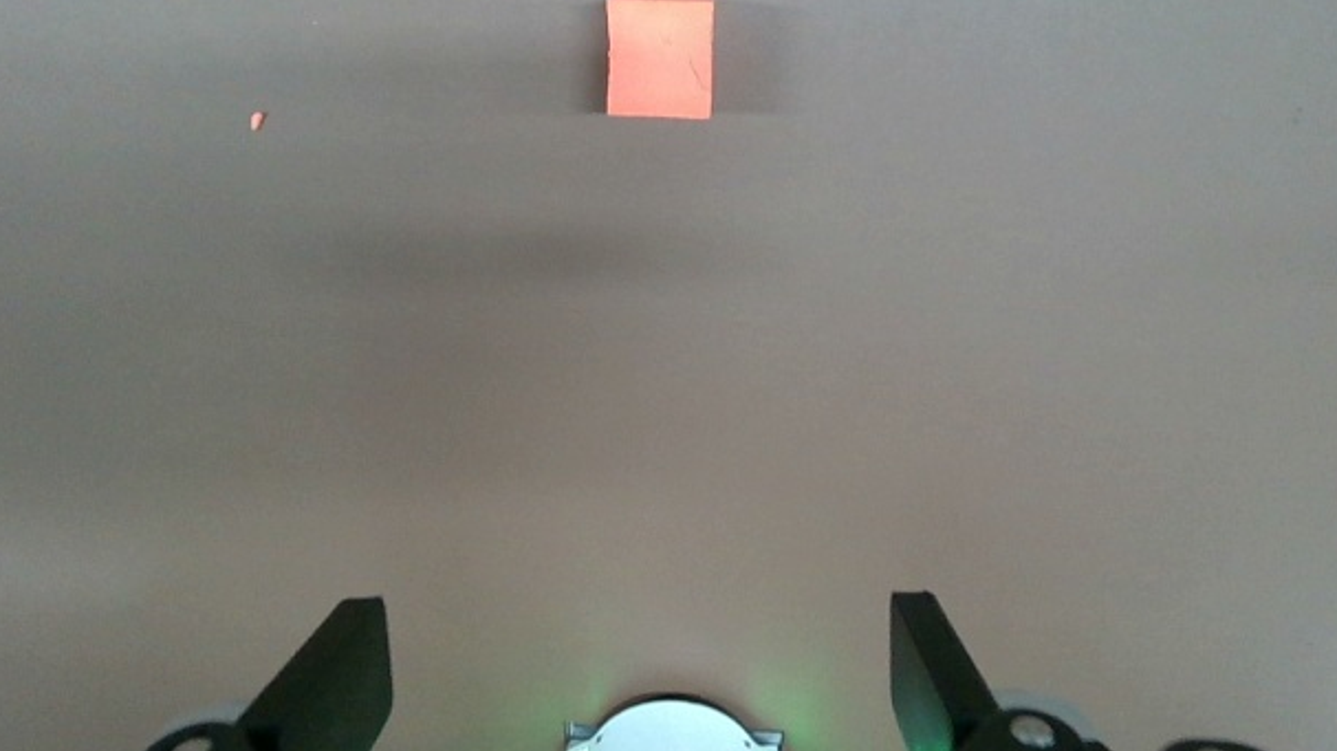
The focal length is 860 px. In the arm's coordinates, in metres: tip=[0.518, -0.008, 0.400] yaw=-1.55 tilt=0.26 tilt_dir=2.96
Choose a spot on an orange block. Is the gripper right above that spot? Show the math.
Orange block: pixel (659, 34)
Going straight down, the gripper lands at: (705, 160)
Gap right in the picture ≈ -0.024 m
Gap up in the picture ≈ 0.080 m
Picture right, in the arm's axes = (cos(yaw), sin(yaw)) = (cos(-1.55), sin(-1.55)) = (0.021, -1.000)
Picture up, in the arm's axes = (-sin(yaw), cos(yaw)) = (1.000, 0.021)
Move = gap right × picture right + gap up × picture up = -0.024 × (0.021, -1.000) + 0.080 × (1.000, 0.021) = (0.079, 0.026) m
New position = tip + move = (0.518, -0.008) + (0.079, 0.026) = (0.597, 0.018) m
Distance to move = √(0.079² + 0.026²) = 0.083 m
Lined up (within 0.02 m)? 0.083 ≥ 0.02, so no
